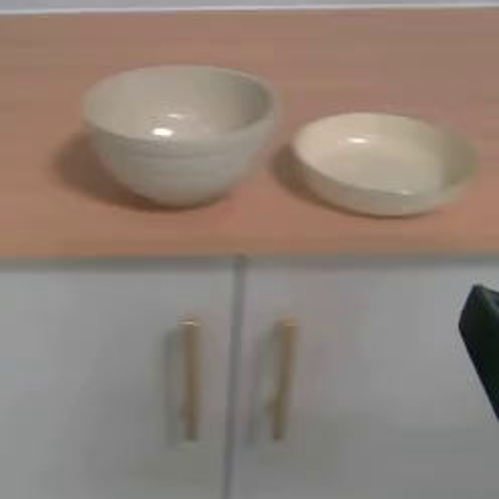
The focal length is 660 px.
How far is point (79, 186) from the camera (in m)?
0.52
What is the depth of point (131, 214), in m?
0.49
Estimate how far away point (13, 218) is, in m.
0.48
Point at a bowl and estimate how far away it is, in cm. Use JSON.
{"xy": [180, 119], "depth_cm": 52.7}
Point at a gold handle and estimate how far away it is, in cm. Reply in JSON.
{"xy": [286, 322], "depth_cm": 53.1}
